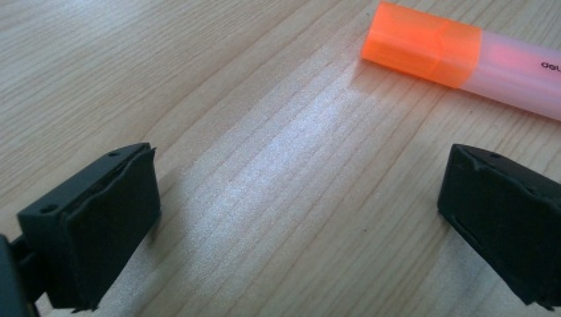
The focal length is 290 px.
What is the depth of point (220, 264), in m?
0.090
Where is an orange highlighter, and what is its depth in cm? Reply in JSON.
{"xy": [437, 49], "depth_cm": 10.4}
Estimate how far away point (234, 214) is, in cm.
9.6
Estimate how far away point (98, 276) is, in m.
0.063
